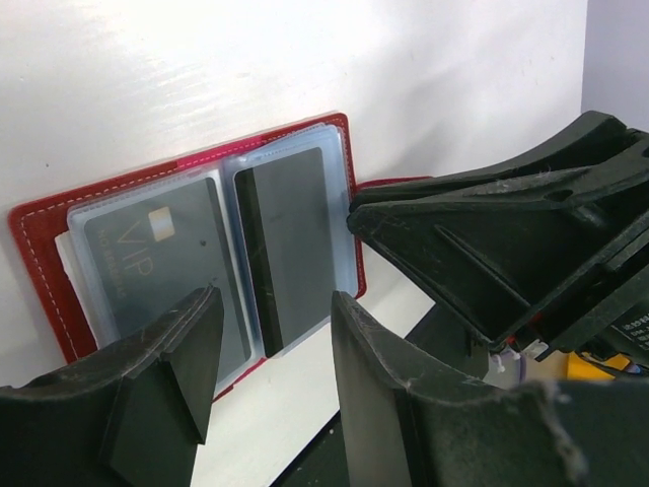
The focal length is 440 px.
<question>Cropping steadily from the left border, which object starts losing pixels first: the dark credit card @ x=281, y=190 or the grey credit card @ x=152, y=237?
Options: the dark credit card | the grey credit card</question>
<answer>the grey credit card</answer>
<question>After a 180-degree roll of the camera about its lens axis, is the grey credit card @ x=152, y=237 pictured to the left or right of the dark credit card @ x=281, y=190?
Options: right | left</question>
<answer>right</answer>
